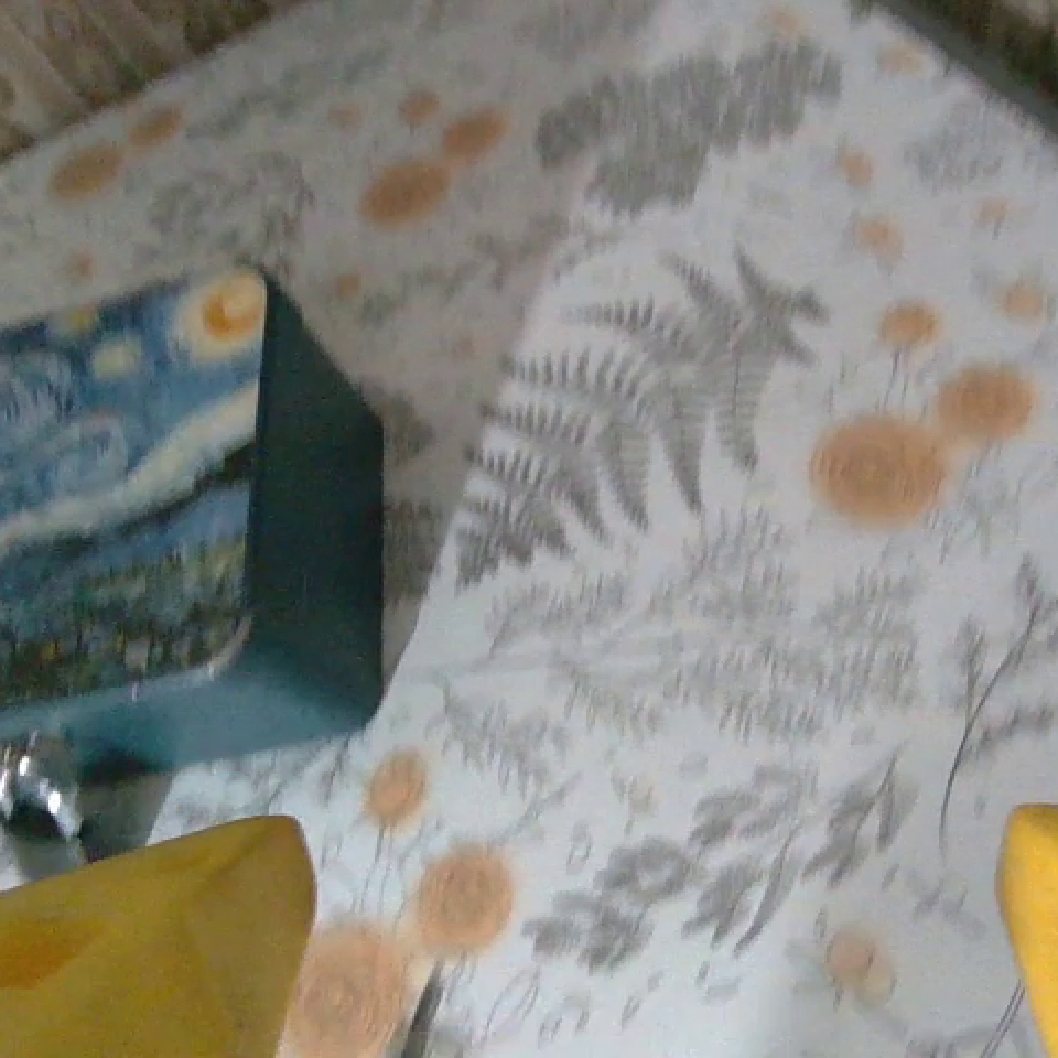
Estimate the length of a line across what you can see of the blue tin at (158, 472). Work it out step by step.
Physical size ≈ 14.3 cm
Endpoints: (158, 287), (158, 768)
Size in pixels = 768 − 287 = 481 px
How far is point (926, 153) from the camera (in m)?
0.325
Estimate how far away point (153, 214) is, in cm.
39.6
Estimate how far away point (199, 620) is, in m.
0.203
